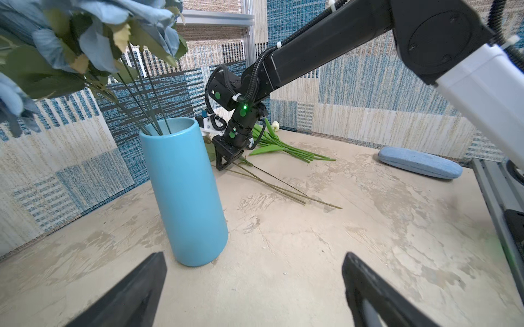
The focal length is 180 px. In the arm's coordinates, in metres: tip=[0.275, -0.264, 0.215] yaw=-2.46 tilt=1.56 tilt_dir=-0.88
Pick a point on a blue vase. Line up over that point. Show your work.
Blue vase: pixel (175, 153)
Spot straight below the gripper: below the image
Offset right in the image: about -0.090 m
Offset up in the image: about 0.139 m
Image right, in the arm's axes = (cos(yaw), sin(yaw)) = (cos(-2.46), sin(-2.46)) = (-0.777, -0.630)
Image up, in the arm's axes = (-sin(yaw), cos(yaw)) = (0.630, -0.777)
Move = offset right * image right + offset up * image up = -0.090 * (-0.777, -0.630) + 0.139 * (0.630, -0.777) = (0.158, -0.051) m
New position = tip + move = (0.275, -0.264) + (0.158, -0.051) = (0.433, -0.315) m
Distance to move = sqrt(0.158^2 + (-0.051)^2) = 0.166 m
Lined up before moving (within 0.02 m)? 0.166 >= 0.02, so no
